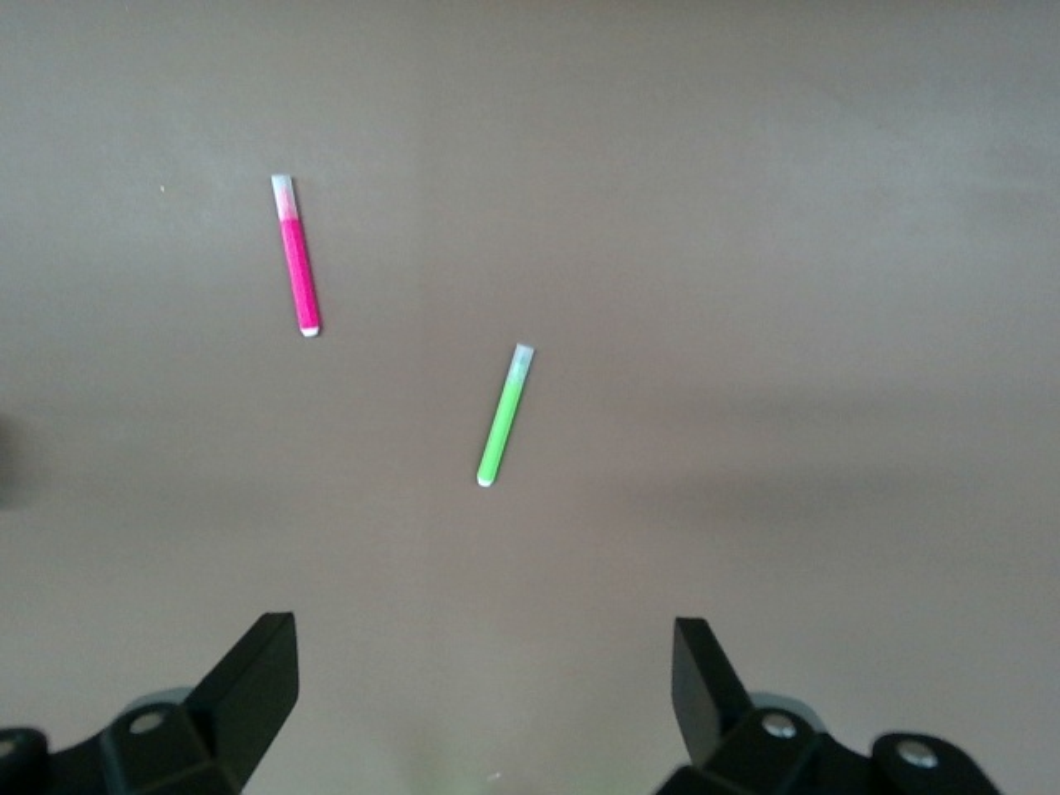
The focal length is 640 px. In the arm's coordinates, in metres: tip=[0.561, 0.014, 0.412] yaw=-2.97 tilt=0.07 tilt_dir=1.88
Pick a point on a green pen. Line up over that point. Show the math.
Green pen: at (520, 360)
Spot straight below the gripper: (512, 382)
Offset right in the image ≈ 0.008 m
Offset up in the image ≈ 0.020 m
Image right, in the arm's axes = (cos(yaw), sin(yaw)) = (cos(-2.97), sin(-2.97)) = (-0.985, -0.171)
Image up, in the arm's axes = (-sin(yaw), cos(yaw)) = (0.171, -0.985)
Move = offset right × image right + offset up × image up = 0.008 × (-0.985, -0.171) + 0.020 × (0.171, -0.985) = (-0.004, -0.021) m
Target = tip + move = (0.561, 0.014) + (-0.004, -0.021) = (0.557, -0.007) m
Length of the move = √((-0.004)² + (-0.021)²) = 0.021 m
Already lined up (within 0.02 m)? 0.021 ≥ 0.02, so no
